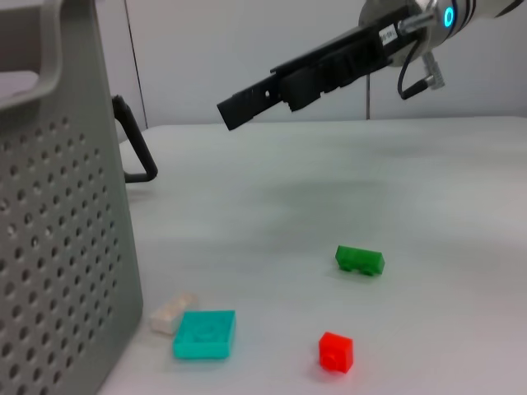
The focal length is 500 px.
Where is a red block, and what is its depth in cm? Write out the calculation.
Pixel: (335, 349)
Edges: (335, 335), (335, 370)
Span in the image = 370 - 335 = 35 px
True span ≈ 1.8 cm
Depth = focal length · true span / span in the image = 500 · 1.8 / 35 = 25.7 cm
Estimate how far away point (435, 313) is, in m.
0.309
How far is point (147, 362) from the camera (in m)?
0.290
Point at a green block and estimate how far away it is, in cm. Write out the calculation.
Pixel: (368, 262)
Edges: (335, 257), (384, 265)
Span in the image = √((384 - 335)² + (265 - 257)²) = 50 px
True span ≈ 3.4 cm
Depth = focal length · true span / span in the image = 500 · 3.4 / 50 = 34.0 cm
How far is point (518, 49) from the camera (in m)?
0.707
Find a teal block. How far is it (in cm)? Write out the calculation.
Pixel: (206, 332)
Edges: (176, 334), (234, 334)
Span in the image = 234 - 176 = 58 px
True span ≈ 3.3 cm
Depth = focal length · true span / span in the image = 500 · 3.3 / 58 = 28.4 cm
